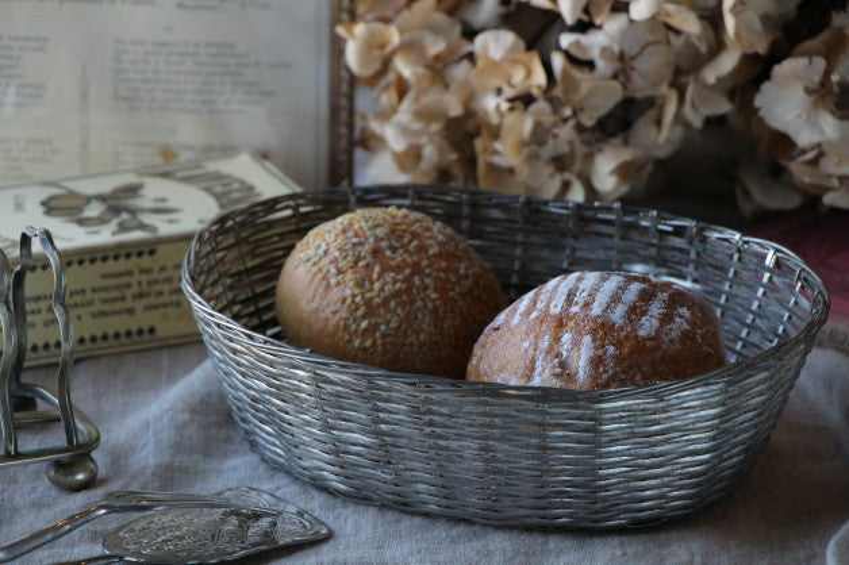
Query: Give me a length estimate for the round bread loaf at (x=599, y=334).
Result: I make the round bread loaf at (x=599, y=334) about 9.6 cm.
Query: how long the basket rim in real life
Result: Looks like 24.3 cm.
Query: What's the grasp width for the beige dried petal at (x=798, y=102)?
Result: I'd put it at 3.4 cm.
Query: Camera distance of the woven wire basket at (x=507, y=423)?
Result: I'd say 57.0 cm.
Query: Kindly provide the distance between the woven wire basket at (x=507, y=423) and the basket rim at (x=506, y=389).
Result: My estimate is 1.8 cm.
